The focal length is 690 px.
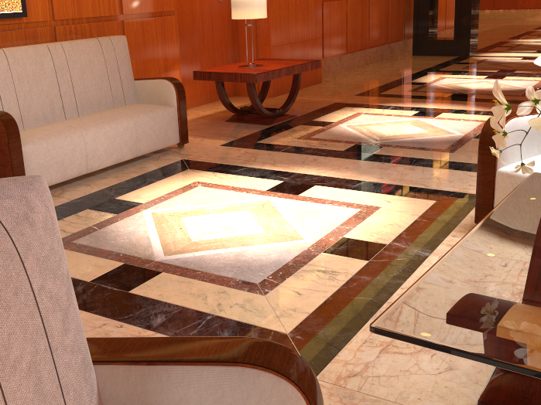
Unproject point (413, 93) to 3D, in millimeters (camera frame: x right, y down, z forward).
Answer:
(1674, -1284, 8065)

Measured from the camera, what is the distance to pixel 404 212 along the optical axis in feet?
12.9

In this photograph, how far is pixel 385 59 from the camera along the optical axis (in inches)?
456

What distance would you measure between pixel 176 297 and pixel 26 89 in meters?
2.49

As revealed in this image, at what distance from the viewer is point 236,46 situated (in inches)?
320

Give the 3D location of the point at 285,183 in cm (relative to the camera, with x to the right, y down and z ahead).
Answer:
(10, -13, 458)

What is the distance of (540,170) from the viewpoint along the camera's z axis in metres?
3.34

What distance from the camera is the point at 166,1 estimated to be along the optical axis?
253 inches

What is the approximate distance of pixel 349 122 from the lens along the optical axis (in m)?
6.51

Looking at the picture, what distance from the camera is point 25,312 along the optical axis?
1072mm

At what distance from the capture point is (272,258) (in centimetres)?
334

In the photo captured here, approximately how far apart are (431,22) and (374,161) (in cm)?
763

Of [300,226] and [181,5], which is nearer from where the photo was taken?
[300,226]

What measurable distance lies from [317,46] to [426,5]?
368cm

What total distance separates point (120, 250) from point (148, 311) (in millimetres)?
749

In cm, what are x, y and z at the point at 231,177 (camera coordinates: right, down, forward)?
(-28, -18, 477)

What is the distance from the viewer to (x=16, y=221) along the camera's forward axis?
1.11 m

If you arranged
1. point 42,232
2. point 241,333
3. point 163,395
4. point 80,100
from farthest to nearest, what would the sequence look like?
point 80,100
point 241,333
point 163,395
point 42,232

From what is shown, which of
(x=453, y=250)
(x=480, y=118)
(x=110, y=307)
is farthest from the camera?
(x=480, y=118)

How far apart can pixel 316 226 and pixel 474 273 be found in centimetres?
187

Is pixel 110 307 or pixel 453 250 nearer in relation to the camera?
pixel 453 250

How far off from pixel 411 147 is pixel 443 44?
6.90 meters

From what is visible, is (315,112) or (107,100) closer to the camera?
(107,100)
